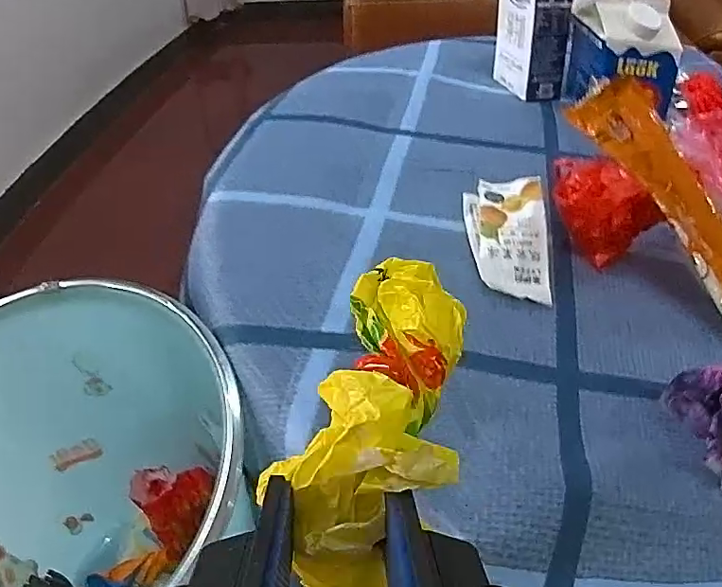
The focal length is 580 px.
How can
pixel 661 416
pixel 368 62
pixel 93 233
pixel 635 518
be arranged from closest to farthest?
1. pixel 635 518
2. pixel 661 416
3. pixel 368 62
4. pixel 93 233

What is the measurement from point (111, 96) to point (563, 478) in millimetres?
2024

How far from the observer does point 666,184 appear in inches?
10.32

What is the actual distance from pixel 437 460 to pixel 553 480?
9.0 cm

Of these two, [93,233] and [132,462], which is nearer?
[132,462]

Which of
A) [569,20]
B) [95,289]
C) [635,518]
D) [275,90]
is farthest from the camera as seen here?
[275,90]

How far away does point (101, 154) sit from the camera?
1.705 m

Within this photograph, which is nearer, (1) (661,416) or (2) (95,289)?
(1) (661,416)

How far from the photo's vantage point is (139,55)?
6.486ft

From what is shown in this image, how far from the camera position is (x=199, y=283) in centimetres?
28.8

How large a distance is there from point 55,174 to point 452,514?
5.684 feet

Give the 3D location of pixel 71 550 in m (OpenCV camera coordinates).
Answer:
(-0.220, 0.192, 0.373)

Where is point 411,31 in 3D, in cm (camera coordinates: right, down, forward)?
(10.6, -54.3, 112.2)

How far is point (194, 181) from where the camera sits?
1564 mm

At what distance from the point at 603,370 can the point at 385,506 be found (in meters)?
0.170

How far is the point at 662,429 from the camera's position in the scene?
0.219m

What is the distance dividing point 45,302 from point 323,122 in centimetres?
22.4

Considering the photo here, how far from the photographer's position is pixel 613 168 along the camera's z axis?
0.271 metres

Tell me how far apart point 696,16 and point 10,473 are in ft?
7.037

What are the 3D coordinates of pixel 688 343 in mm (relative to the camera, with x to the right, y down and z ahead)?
(163, 21, 258)

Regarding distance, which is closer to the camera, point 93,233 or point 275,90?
point 93,233

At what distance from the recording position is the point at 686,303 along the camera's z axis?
279 mm

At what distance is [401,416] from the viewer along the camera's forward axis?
0.125m
